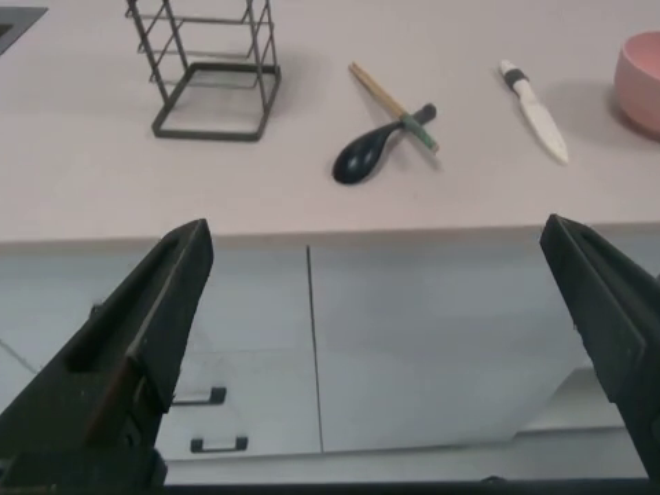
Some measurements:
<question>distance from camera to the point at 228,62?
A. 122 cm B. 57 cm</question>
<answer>B</answer>
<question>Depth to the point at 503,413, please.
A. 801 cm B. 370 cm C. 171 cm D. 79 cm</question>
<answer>D</answer>
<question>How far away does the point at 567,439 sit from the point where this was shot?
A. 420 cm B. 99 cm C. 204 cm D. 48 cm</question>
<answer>B</answer>
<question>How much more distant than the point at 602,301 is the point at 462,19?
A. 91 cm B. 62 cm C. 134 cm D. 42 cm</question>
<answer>B</answer>
